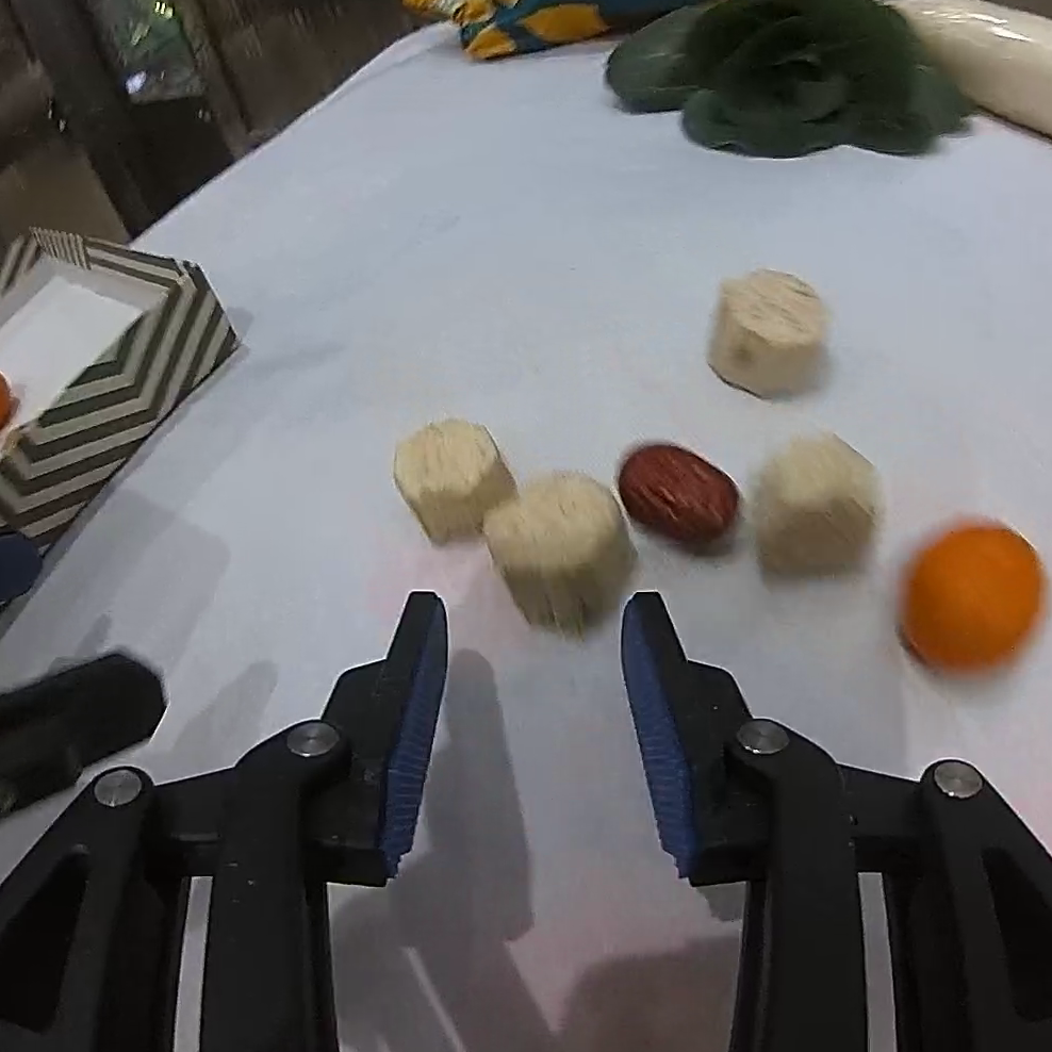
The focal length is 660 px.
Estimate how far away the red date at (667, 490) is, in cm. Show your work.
Real span ≈ 2.9 cm
Endpoints: (620, 466), (736, 526)
Apparent span = √((736 − 620)² + (526 − 466)²) = 131 px
Depth = focal length × real span / apparent span = 660 × 2.9 / 131 = 14.6 cm
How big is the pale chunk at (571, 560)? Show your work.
Real span ≈ 3.3 cm
Endpoints: (525, 481), (603, 615)
Apparent span = √((603 − 525)² + (615 − 481)²) = 155 px
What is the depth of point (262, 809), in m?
0.063
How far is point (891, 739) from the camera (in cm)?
10.6
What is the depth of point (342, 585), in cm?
15.4
